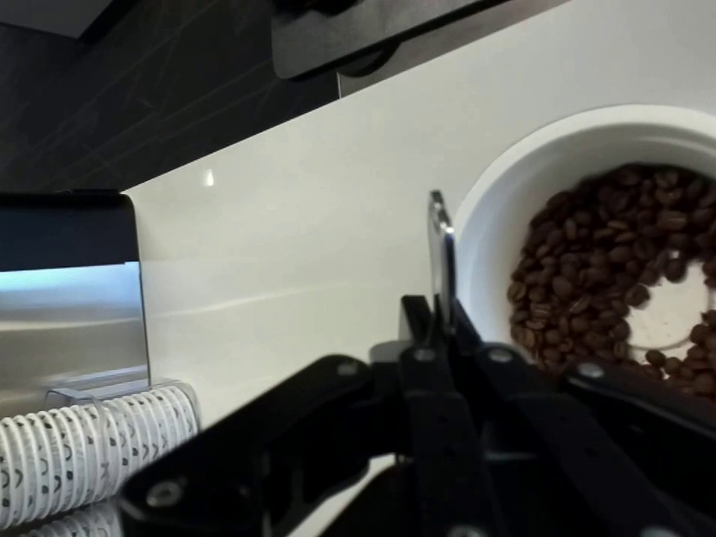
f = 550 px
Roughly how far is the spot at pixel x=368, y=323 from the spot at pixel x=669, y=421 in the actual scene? 0.278 m
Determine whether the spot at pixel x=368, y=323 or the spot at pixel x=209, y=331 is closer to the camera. The spot at pixel x=368, y=323
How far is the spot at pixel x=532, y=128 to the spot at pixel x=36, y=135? 4.014 m
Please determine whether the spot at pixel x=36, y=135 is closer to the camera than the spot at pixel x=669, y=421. No
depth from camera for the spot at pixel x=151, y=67 2.419 m
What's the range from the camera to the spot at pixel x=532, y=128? 0.292 m
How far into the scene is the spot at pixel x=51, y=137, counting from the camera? 3.361 m
